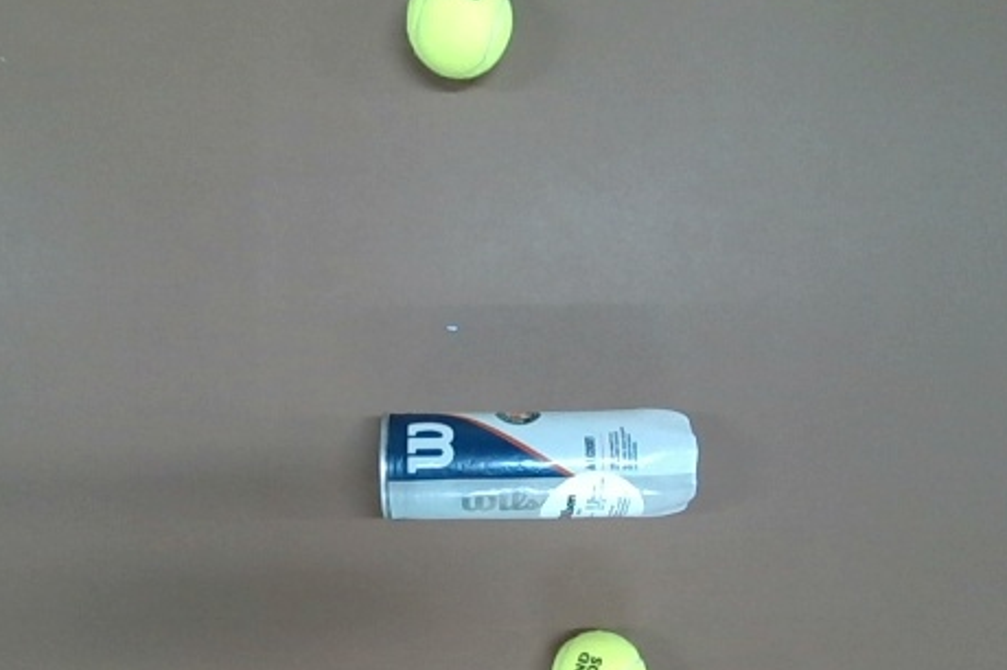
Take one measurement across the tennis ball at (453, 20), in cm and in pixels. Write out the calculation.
True size: about 6.6 cm
Edge pixels: (408, 20), (511, 20)
Size in pixels = 511 - 408 = 103 px
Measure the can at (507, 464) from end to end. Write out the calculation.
True size: about 21.0 cm
Edge pixels: (379, 466), (697, 462)
Size in pixels = sqrt((697 - 379)^2 + (466 - 462)^2) = 318 px
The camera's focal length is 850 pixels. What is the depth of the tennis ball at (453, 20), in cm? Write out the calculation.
Depth = focal length * true size / size in pixels = 850 * 6.6 / 103 = 54.5 cm
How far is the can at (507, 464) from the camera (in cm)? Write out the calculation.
Depth = focal length * true size / size in pixels = 850 * 21.0 / 318 = 56.1 cm
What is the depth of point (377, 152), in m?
0.596
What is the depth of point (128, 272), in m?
0.613
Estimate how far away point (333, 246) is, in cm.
60.7
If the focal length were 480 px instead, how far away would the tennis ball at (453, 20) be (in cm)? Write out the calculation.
Depth = focal length * true size / size in pixels = 480 * 6.6 / 103 = 30.8 cm
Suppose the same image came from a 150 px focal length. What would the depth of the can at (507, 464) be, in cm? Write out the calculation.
Depth = focal length * true size / size in pixels = 150 * 21.0 / 318 = 9.9 cm
